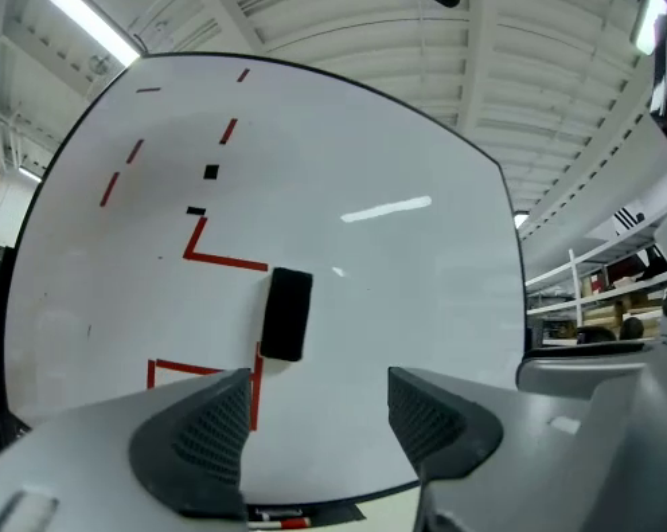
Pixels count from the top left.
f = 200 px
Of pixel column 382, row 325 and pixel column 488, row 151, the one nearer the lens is pixel column 382, row 325.
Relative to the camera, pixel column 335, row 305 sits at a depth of 29.0 cm.
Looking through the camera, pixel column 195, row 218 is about 25.0 cm away.
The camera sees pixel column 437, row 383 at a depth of 6.0 cm.
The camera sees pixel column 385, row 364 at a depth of 29.5 cm.
